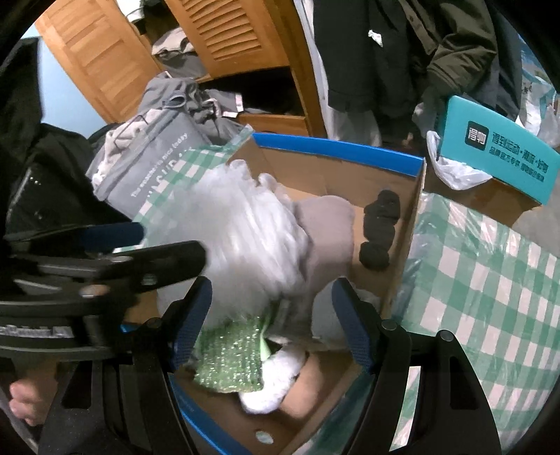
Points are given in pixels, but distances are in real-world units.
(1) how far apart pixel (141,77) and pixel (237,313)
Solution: 1.175 metres
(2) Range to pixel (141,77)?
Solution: 0.742 metres
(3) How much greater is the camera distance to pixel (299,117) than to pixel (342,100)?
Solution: 0.273 metres
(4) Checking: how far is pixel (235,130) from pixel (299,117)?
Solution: 0.297 metres
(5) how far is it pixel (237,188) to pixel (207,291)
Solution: 0.097 metres
